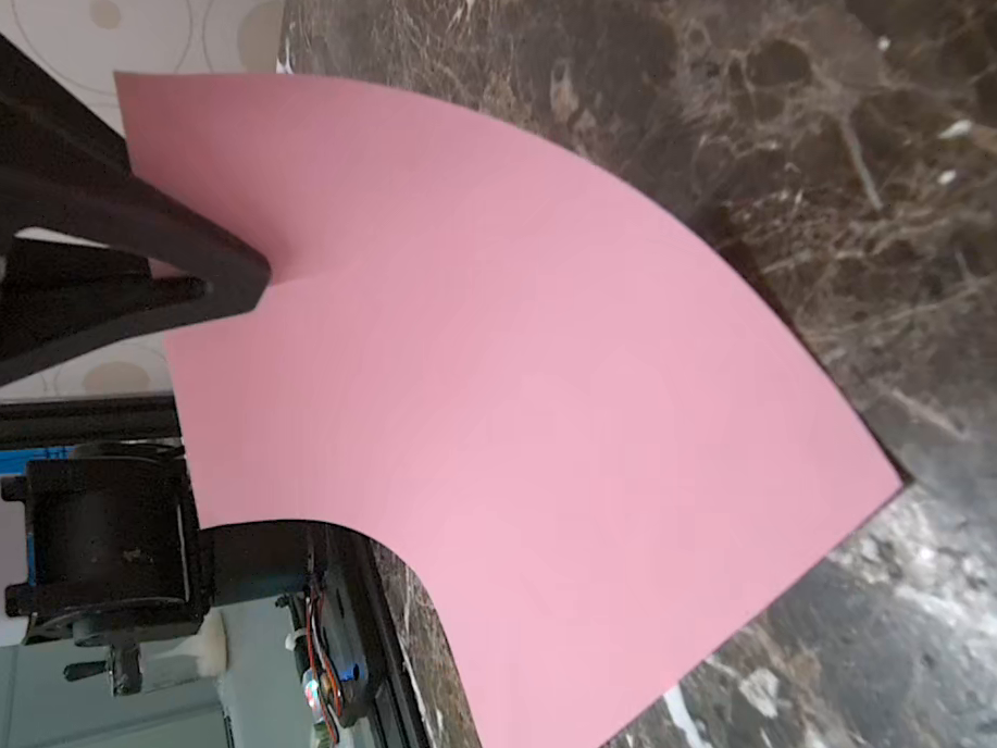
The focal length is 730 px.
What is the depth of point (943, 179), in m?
0.115
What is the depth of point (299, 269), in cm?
16.6
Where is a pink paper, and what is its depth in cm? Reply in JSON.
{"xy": [503, 383], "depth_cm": 20.1}
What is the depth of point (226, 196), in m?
0.145
